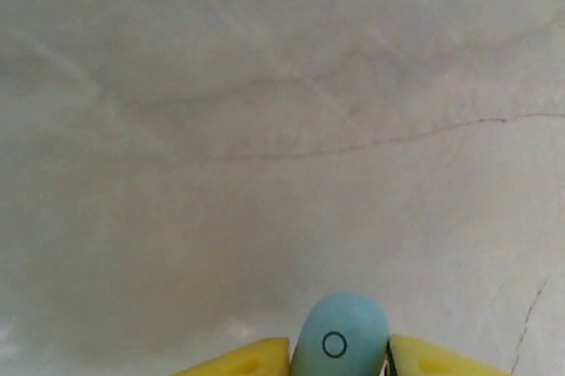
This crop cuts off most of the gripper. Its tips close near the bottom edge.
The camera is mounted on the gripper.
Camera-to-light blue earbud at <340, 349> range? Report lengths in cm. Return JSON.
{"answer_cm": 9}
